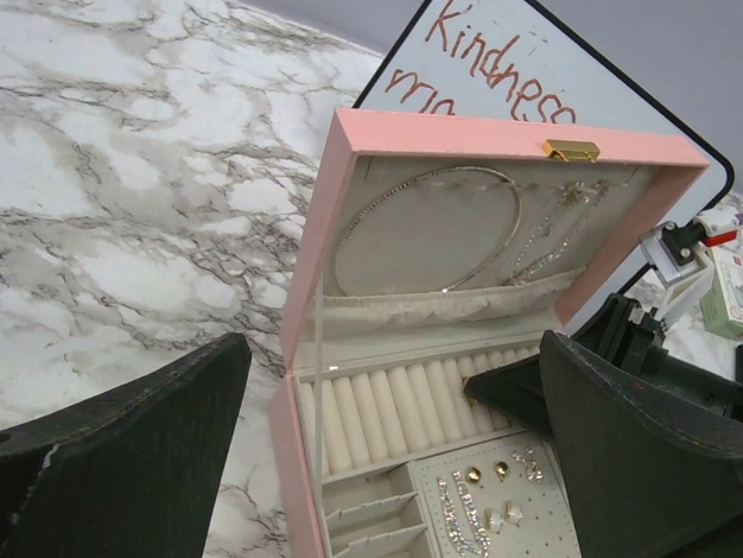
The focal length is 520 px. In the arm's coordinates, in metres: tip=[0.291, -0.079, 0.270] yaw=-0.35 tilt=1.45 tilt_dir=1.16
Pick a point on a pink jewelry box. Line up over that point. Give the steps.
Pink jewelry box: pixel (386, 341)
Going straight down, the gripper lands at: (258, 492)
Offset right in the image ~ 0.059 m
Offset up in the image ~ 0.086 m
Image right, in the arm's axes = (cos(yaw), sin(yaw)) = (cos(-0.35), sin(-0.35)) = (0.939, -0.343)
Image up, in the arm's axes = (-sin(yaw), cos(yaw)) = (0.343, 0.939)
Move = offset right * image right + offset up * image up = 0.059 * (0.939, -0.343) + 0.086 * (0.343, 0.939) = (0.085, 0.061) m
Target = tip + move = (0.291, -0.079) + (0.085, 0.061) = (0.376, -0.018) m
Distance to move = sqrt(0.085**2 + 0.061**2) = 0.105 m
Lined up to begin with (within 0.02 m)? 0.105 >= 0.02, so no
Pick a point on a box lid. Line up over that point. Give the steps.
Box lid: pixel (474, 228)
Going straight down, the gripper lands at: (258, 492)
Offset right in the image ~ 0.078 m
Offset up in the image ~ 0.119 m
Image right, in the arm's axes = (cos(yaw), sin(yaw)) = (cos(-0.35), sin(-0.35)) = (0.939, -0.343)
Image up, in the arm's axes = (-sin(yaw), cos(yaw)) = (0.343, 0.939)
Move = offset right * image right + offset up * image up = 0.078 * (0.939, -0.343) + 0.119 * (0.343, 0.939) = (0.114, 0.085) m
Target = tip + move = (0.291, -0.079) + (0.114, 0.085) = (0.405, 0.006) m
Distance to move = sqrt(0.114**2 + 0.085**2) = 0.142 m
Lined up to begin with (within 0.02 m)? 0.142 >= 0.02, so no
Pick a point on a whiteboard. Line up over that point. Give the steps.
Whiteboard: pixel (484, 59)
Going straight down, the gripper lands at: (258, 492)
Offset right in the image ~ 0.116 m
Offset up in the image ~ 0.328 m
Image right, in the arm's axes = (cos(yaw), sin(yaw)) = (cos(-0.35), sin(-0.35)) = (0.939, -0.343)
Image up, in the arm's axes = (-sin(yaw), cos(yaw)) = (0.343, 0.939)
Move = offset right * image right + offset up * image up = 0.116 * (0.939, -0.343) + 0.328 * (0.343, 0.939) = (0.221, 0.268) m
Target = tip + move = (0.291, -0.079) + (0.221, 0.268) = (0.512, 0.189) m
Distance to move = sqrt(0.221**2 + 0.268**2) = 0.347 m
Lined up to begin with (within 0.02 m)? 0.347 >= 0.02, so no
